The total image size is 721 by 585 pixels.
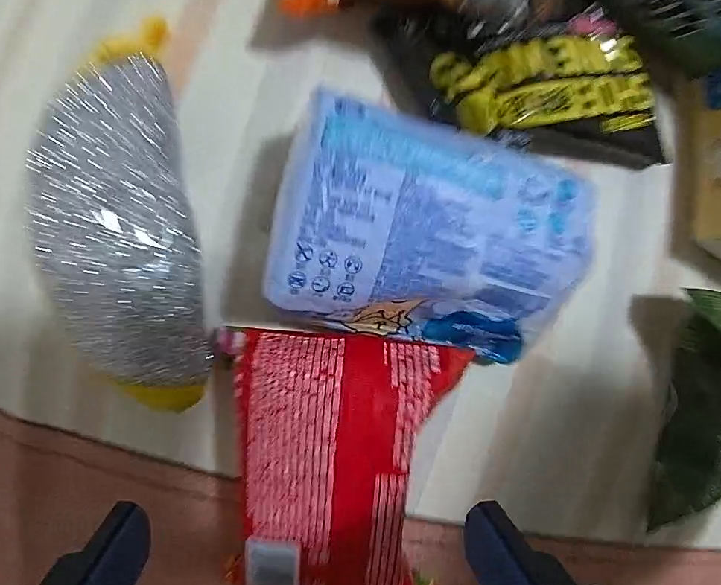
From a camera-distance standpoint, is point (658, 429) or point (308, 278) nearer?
point (308, 278)

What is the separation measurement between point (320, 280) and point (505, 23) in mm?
113

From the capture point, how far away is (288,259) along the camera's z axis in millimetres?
122

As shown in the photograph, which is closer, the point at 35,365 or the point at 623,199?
the point at 35,365

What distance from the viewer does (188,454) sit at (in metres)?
0.162

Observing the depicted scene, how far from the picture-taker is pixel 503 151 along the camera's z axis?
0.133 m

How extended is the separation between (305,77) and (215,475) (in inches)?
6.29

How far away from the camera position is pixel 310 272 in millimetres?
123

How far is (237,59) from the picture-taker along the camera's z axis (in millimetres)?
156

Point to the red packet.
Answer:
[334, 463]

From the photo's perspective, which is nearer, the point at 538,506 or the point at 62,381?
the point at 62,381

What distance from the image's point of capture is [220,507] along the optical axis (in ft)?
0.540

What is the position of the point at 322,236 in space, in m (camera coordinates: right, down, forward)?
(-0.010, -0.015, 0.123)

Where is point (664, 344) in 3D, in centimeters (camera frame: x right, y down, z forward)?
(15.4, 1.7, 19.4)

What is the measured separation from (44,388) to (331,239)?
132mm

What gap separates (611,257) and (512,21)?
0.109 meters

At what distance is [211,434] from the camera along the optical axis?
16.4 cm

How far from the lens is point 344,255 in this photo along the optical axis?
12.4cm
